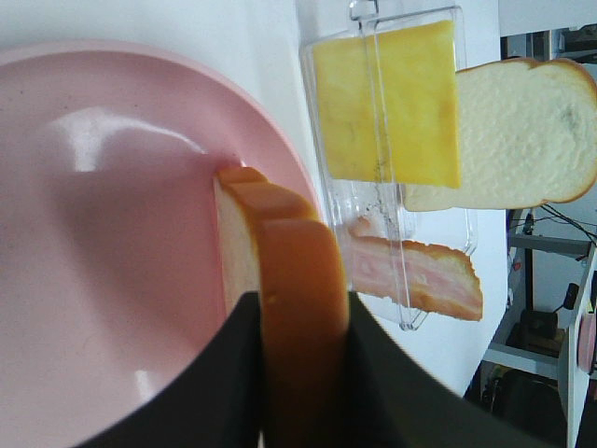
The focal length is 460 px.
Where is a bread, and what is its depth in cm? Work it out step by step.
Pixel: (527, 111)
Edges: (498, 63), (501, 208)
Size in the image = √((501 - 498)² + (208 - 63)²) = 145 px
True size ≈ 10.0 cm
Depth = focal length · true size / size in the image = 460 · 10.0 / 145 = 31.7 cm
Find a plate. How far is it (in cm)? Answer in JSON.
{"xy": [118, 131], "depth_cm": 17.1}
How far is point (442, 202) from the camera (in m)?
0.351
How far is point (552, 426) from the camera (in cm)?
198.9
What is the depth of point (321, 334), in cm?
9.0
